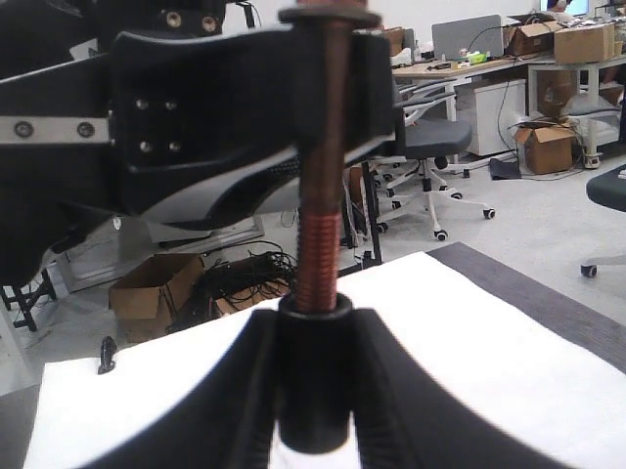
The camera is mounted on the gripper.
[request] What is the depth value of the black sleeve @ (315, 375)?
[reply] 0.104 metres.
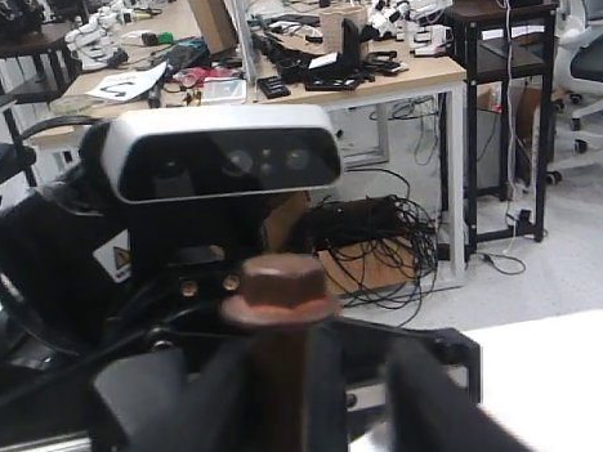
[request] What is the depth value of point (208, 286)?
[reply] 0.201 metres.
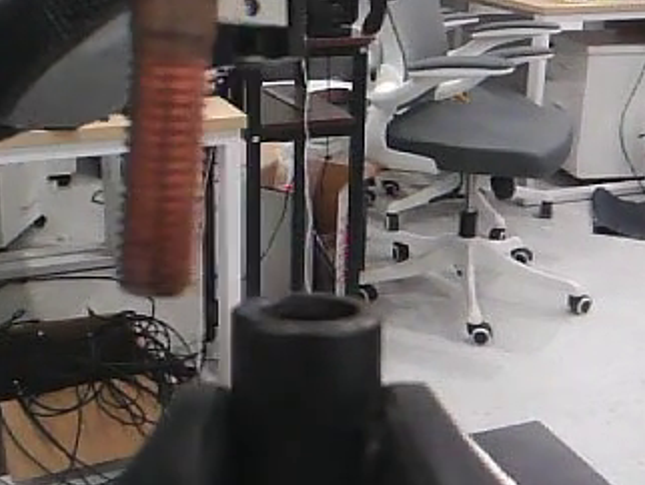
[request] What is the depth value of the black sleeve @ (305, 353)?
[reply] 0.102 metres.
